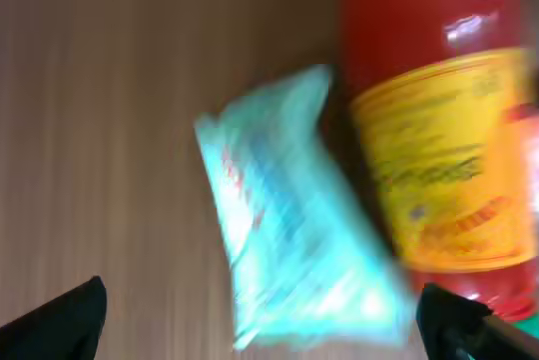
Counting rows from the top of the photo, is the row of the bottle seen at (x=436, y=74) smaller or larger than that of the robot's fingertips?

The row number is smaller for the bottle seen at (x=436, y=74).

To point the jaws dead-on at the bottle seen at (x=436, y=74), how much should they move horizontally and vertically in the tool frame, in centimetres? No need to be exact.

Go 6 centimetres right and 6 centimetres up.

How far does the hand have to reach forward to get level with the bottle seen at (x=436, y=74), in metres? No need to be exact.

0.05 metres forward.

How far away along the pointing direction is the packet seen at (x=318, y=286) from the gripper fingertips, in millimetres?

Around 37 millimetres to go.

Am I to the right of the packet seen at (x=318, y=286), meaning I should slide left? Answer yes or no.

no

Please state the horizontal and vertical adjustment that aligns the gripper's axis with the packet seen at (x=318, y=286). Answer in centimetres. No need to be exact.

It's 2 centimetres right and 3 centimetres down in the gripper's frame.

